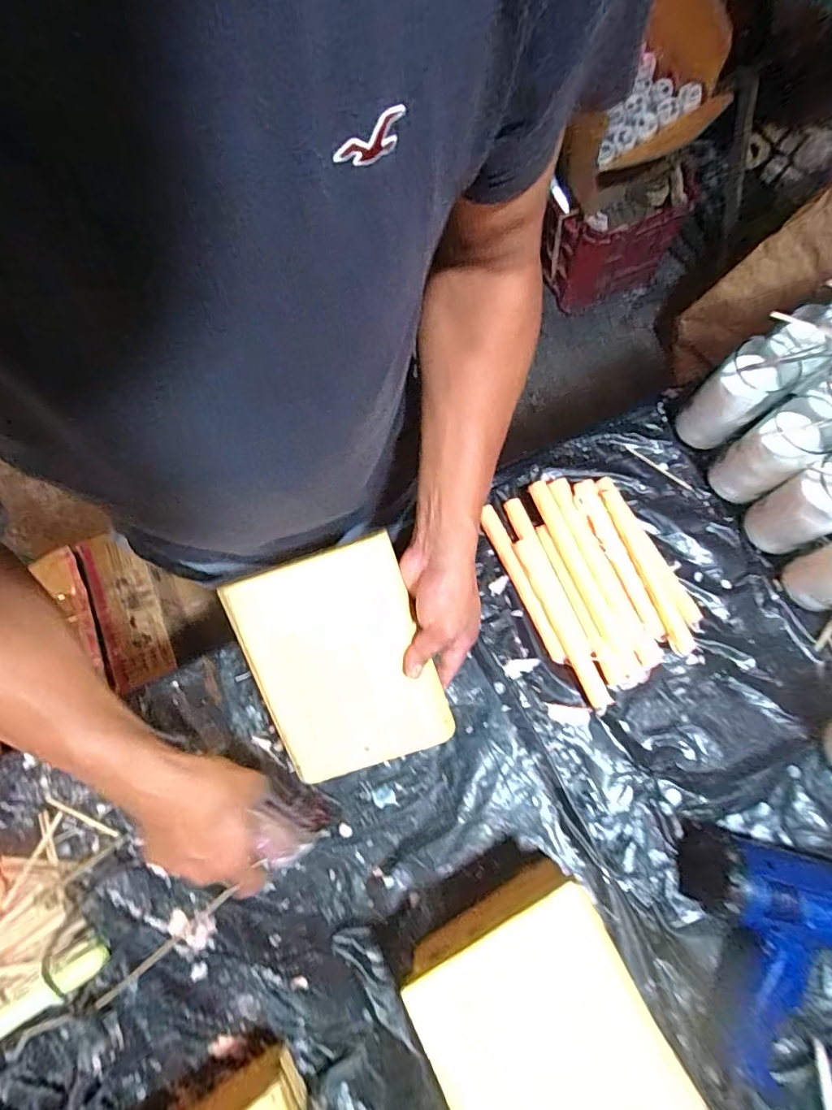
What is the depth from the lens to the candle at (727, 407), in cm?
58.5
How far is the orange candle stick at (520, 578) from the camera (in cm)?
57.9
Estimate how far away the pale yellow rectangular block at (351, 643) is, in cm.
46.4
